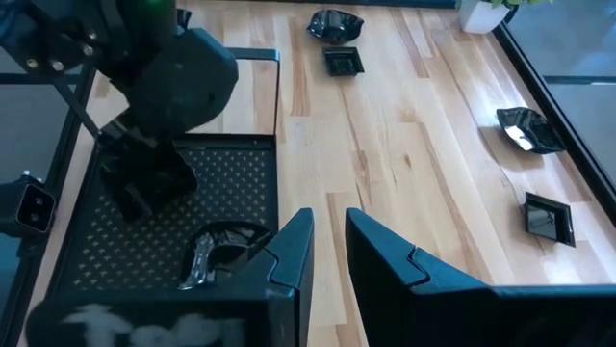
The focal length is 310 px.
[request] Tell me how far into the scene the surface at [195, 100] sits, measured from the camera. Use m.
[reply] Depth: 0.208m.
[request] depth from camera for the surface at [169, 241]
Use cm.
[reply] 35.5cm, roughly.
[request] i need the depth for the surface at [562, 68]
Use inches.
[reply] Close to 77.3in.
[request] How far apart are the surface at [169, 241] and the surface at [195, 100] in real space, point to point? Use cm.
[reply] It's about 21.1cm.
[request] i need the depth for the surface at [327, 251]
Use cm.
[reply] The camera is 37.3cm from the surface at [327, 251].
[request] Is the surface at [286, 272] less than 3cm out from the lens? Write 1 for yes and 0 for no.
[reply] 0
